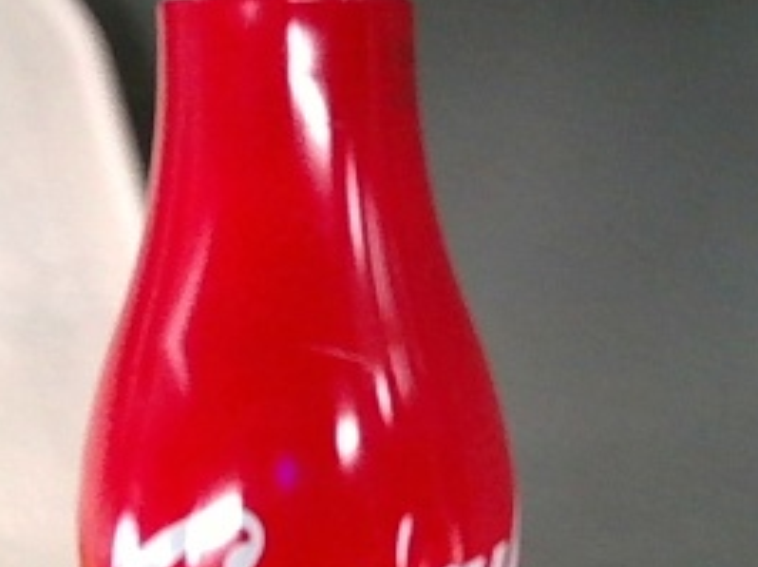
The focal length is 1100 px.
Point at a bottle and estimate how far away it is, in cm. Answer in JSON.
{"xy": [294, 522], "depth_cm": 10.3}
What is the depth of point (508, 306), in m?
0.259
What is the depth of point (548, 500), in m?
0.268
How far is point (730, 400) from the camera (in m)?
0.261
